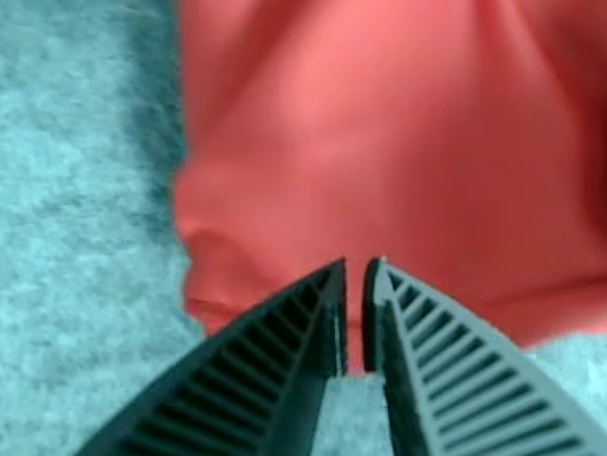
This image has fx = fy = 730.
Operator: What distance is there between the red shirt near (x=477, y=63) and the spot at (x=419, y=5)? Answer in mm.
Robot: 20 millimetres
Operator: How far away from the viewer does the red shirt near (x=477, y=63) sit? Answer in mm.
Robot: 169 millimetres
Operator: Is the spot at (x=561, y=181) farther from the camera than the spot at (x=445, y=390)? Yes or no?
Robot: yes
Operator: How far away from the viewer does the spot at (x=224, y=371) sit? Answer in mm.
Robot: 104 millimetres
Operator: Tell me which of the spot at (x=419, y=5) and the spot at (x=31, y=182) is more distant from the lens.
Robot: the spot at (x=31, y=182)
Operator: Depth of the spot at (x=99, y=418) from the viewer? Answer in mm.
Robot: 208 millimetres
Operator: I'd like to know the distance between the spot at (x=561, y=181) and the spot at (x=111, y=131). Answer in mm.
Robot: 113 millimetres
Operator: Could you tell me how far apart the spot at (x=99, y=418) and the spot at (x=31, y=182) really are? Answer in mm.
Robot: 66 millimetres
